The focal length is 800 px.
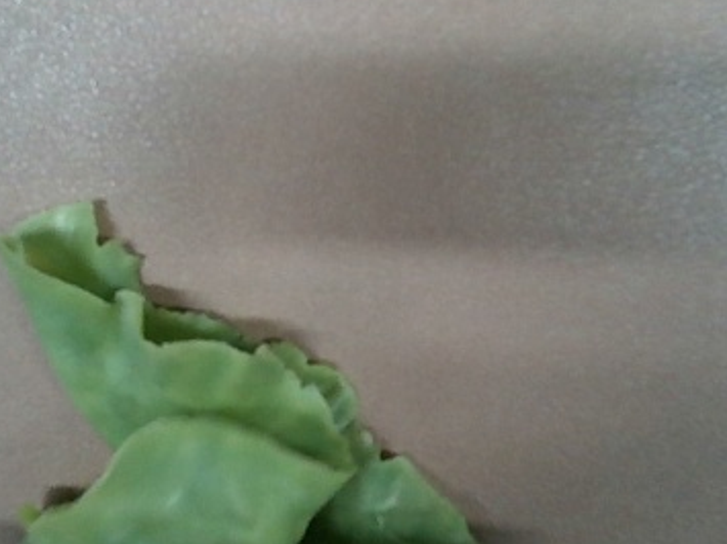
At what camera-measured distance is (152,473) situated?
0.393ft

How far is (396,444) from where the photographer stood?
0.142 meters

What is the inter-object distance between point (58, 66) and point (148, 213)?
0.028 m

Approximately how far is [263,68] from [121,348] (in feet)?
0.168

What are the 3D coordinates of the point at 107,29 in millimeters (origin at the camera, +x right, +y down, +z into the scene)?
(-41, -39, 127)

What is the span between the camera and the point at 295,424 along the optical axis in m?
0.126

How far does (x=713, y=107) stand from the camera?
0.432 feet

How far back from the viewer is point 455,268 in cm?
13.6

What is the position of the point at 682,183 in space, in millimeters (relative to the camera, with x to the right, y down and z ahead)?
(52, -14, 134)

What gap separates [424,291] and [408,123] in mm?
28

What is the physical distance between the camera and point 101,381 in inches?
5.17

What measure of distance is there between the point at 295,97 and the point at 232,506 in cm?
6.6

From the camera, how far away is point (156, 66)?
129mm

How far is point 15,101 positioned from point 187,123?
0.095 ft

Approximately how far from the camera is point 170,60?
128 millimetres

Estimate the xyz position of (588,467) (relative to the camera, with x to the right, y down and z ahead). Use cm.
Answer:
(4.0, 3.5, 14.4)

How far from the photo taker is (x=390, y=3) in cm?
12.8

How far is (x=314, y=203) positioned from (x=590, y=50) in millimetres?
50
